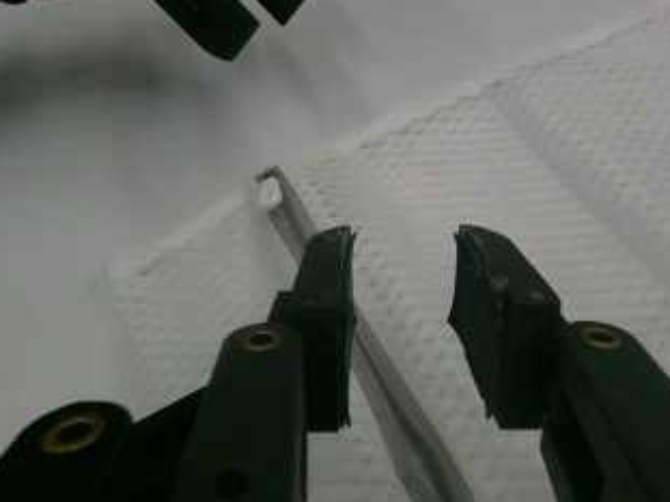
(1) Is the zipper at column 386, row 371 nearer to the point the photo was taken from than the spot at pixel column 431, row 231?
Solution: yes
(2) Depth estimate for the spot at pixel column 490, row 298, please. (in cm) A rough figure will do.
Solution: About 8 centimetres.
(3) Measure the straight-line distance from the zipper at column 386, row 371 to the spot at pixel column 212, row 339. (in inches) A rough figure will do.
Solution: 3 inches
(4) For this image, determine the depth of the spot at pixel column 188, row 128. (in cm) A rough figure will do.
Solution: The depth is 26 centimetres.
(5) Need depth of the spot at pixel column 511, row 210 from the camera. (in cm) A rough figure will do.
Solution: I'd estimate 19 centimetres.
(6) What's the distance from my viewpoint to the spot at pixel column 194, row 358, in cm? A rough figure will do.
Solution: Estimated at 19 centimetres.
